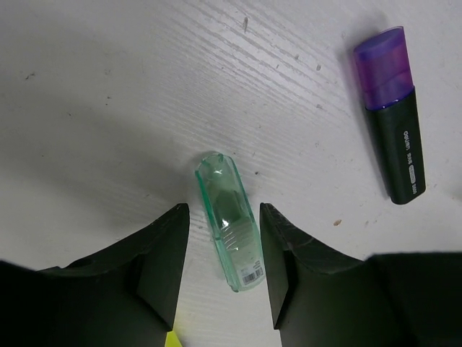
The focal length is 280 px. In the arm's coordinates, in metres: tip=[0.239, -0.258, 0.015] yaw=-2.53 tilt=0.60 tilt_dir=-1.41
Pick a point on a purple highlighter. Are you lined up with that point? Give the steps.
Purple highlighter: pixel (393, 123)
Spot straight below the gripper: (221, 208)
Gap right in the image ~ 0.093 m
Gap up in the image ~ 0.041 m
Image right, in the arm's axes = (cos(yaw), sin(yaw)) = (cos(-2.53), sin(-2.53)) = (-0.819, -0.574)
Image up, in the arm's axes = (-sin(yaw), cos(yaw)) = (0.574, -0.819)
Move = gap right * image right + gap up * image up = 0.093 * (-0.819, -0.574) + 0.041 * (0.574, -0.819) = (-0.053, -0.087) m
Target = tip + move = (0.239, -0.258) + (-0.053, -0.087) = (0.186, -0.345) m
Distance to move = sqrt((-0.053)**2 + (-0.087)**2) = 0.102 m
Lined up (within 0.02 m)? 0.102 >= 0.02, so no
